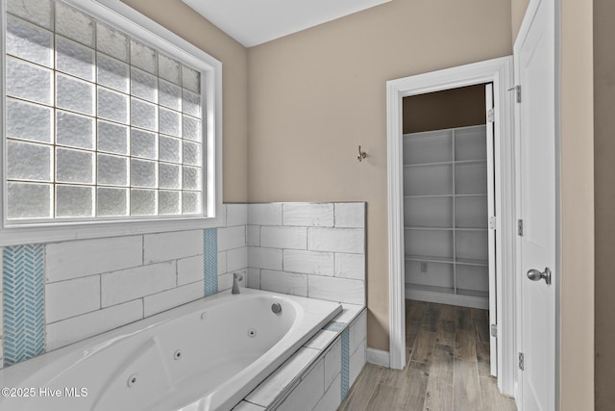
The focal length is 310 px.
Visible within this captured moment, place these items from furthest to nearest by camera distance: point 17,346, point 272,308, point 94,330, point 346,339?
point 272,308
point 346,339
point 94,330
point 17,346

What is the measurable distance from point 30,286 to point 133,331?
0.53 meters

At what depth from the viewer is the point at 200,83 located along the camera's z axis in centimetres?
249

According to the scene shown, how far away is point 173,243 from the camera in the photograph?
2.11 m

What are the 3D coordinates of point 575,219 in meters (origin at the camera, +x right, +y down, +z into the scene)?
(0.80, 0.04, 0.92)

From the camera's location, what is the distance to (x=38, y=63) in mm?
1537

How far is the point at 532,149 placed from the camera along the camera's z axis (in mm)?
1490

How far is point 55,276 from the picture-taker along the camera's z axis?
1492 mm

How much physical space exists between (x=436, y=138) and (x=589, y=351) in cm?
320

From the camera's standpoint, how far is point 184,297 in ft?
7.20

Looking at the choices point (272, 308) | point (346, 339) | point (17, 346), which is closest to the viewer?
point (17, 346)

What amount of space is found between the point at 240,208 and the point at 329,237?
0.85m

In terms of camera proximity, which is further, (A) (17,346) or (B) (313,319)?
(B) (313,319)

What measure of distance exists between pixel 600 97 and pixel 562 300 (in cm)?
68

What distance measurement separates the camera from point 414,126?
4.08 m

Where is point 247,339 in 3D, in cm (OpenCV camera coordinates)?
(-43, 97, 224)

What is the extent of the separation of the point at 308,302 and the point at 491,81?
193cm

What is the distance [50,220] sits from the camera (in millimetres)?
1567

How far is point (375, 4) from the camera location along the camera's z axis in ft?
7.50

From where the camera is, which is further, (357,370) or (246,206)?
(246,206)

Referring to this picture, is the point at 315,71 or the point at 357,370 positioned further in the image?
the point at 315,71

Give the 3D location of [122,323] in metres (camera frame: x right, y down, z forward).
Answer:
(-1.07, 0.68, 1.79)

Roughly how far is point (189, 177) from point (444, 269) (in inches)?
119
